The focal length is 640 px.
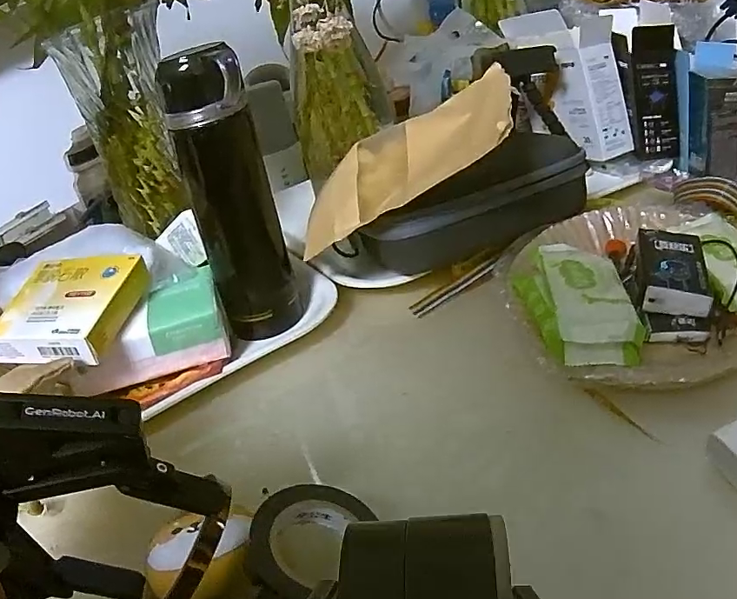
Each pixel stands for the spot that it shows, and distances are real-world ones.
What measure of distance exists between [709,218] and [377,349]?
0.998 feet

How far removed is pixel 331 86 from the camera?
2.202ft

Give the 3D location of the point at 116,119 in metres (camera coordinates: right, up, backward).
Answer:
(-0.229, 0.173, -0.551)

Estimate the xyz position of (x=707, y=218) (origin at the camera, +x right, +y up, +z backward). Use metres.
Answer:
(0.284, 0.081, -0.502)

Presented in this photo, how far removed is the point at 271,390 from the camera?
0.485m

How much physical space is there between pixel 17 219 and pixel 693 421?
0.983 m

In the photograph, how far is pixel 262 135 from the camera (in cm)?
90.7

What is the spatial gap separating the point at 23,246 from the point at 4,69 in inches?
13.91

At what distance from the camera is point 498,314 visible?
0.509 meters

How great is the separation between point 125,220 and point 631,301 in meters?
0.456

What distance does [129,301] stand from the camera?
492 millimetres

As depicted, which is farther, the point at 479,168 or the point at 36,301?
the point at 479,168

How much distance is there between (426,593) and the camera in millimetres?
106

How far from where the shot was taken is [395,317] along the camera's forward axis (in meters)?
0.536

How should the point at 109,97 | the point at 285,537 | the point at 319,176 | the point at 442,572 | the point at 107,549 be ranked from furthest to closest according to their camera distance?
the point at 319,176 > the point at 109,97 > the point at 107,549 > the point at 285,537 > the point at 442,572

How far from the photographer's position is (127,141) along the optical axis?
0.563m

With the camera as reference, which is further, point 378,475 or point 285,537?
point 378,475

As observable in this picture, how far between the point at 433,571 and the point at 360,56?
0.630m

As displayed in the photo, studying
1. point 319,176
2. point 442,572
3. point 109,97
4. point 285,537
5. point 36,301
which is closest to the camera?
point 442,572

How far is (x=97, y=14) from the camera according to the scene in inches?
19.32

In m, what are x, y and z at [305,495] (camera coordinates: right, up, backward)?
(-0.034, -0.102, -0.329)

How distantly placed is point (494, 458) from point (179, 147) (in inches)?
12.53

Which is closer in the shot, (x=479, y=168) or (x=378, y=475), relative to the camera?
(x=378, y=475)
